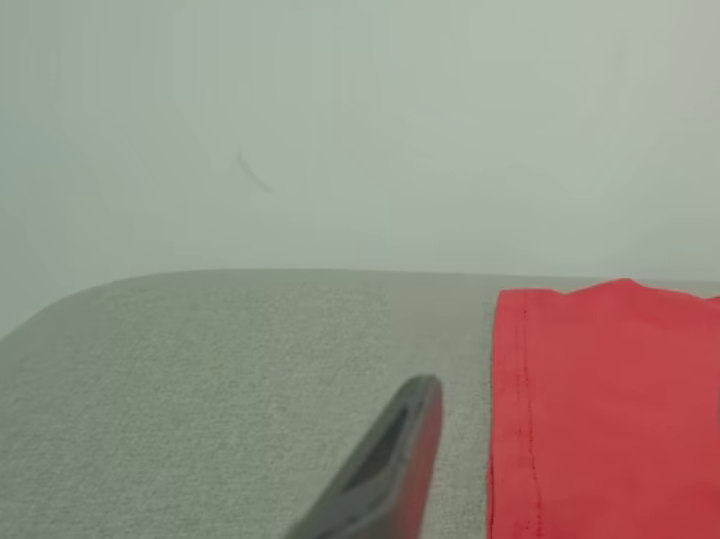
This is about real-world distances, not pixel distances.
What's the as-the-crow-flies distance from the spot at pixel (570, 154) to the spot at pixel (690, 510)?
Approximately 40.0 centimetres.
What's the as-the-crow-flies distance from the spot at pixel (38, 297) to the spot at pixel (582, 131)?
Approximately 51.0 centimetres.
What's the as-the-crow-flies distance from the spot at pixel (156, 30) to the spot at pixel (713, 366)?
Approximately 49.6 centimetres.
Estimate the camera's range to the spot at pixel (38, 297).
Approximately 73.7 centimetres.
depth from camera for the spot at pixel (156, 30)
Approximately 61.9 centimetres.
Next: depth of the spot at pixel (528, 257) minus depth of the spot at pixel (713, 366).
Approximately 31.1 centimetres.
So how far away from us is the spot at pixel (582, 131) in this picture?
Approximately 57.5 centimetres.
